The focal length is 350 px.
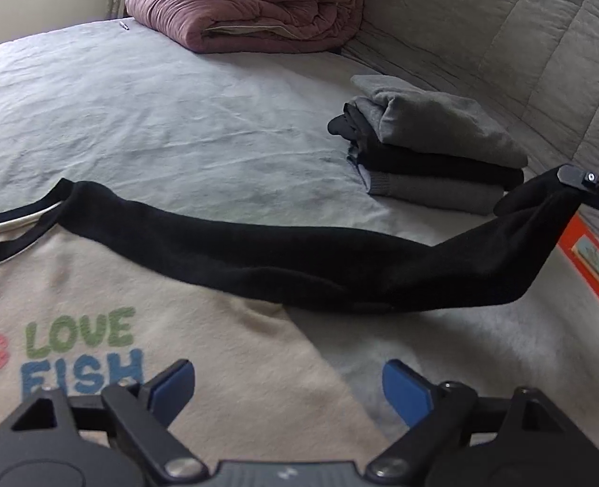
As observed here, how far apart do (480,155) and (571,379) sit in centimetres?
25.9

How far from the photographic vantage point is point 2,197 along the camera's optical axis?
9.73 inches

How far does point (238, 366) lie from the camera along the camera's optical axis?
186mm

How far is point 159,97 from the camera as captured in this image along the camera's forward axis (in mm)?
457

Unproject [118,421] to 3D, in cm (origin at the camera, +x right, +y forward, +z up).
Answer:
(-4.5, 7.1, -4.3)

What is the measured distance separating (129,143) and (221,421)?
31.3cm

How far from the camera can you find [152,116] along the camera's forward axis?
1.338ft

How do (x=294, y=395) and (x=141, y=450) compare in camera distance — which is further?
(x=294, y=395)

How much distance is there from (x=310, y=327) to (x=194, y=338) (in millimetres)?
75

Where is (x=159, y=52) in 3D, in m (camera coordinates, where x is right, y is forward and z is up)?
(-0.295, 0.647, 0.424)

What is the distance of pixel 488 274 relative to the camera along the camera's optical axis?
21.6cm

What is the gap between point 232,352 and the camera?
0.192 m

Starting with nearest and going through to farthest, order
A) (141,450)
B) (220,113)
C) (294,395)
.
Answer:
(141,450) → (294,395) → (220,113)

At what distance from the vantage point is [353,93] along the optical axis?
625 mm

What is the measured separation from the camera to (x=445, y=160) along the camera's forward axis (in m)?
0.365

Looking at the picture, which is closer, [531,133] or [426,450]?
[426,450]

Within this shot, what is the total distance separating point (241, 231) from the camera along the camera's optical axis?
24.9 cm

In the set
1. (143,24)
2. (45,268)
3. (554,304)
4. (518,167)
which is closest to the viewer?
(45,268)

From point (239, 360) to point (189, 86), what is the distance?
46.4 cm

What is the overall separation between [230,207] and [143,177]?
0.306 feet

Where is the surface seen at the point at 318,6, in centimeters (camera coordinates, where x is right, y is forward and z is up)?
(5.6, 80.9, 65.1)

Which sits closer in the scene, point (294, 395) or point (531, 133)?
point (294, 395)

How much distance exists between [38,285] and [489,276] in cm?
30.8
